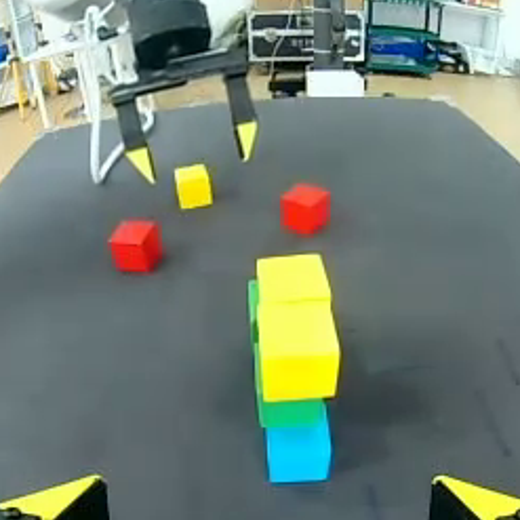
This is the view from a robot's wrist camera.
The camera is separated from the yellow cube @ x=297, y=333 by 17 cm.
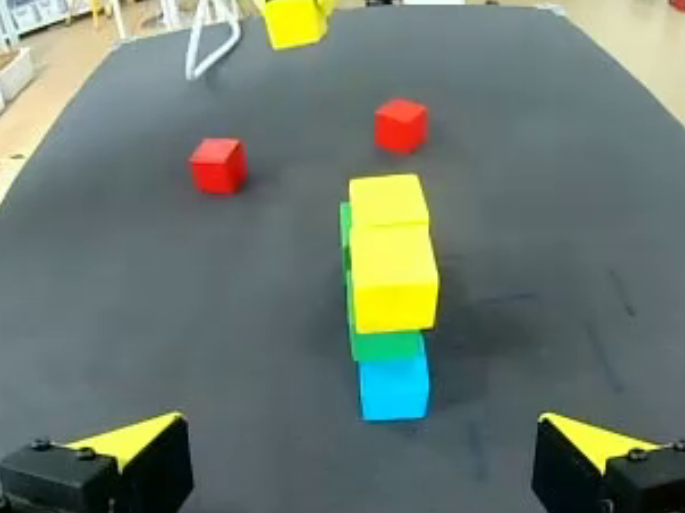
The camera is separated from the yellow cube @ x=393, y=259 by 17 cm.
